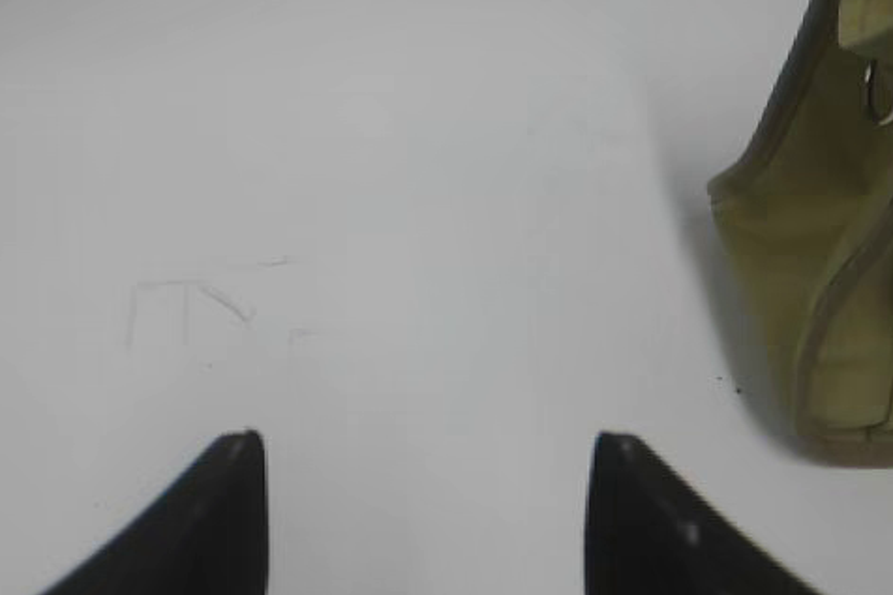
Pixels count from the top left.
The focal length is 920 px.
fingertips to the bag @ (877, 267) along approach axis: 11.4 centimetres.
side offset the bag @ (877, 267): Right: 11.2 centimetres.
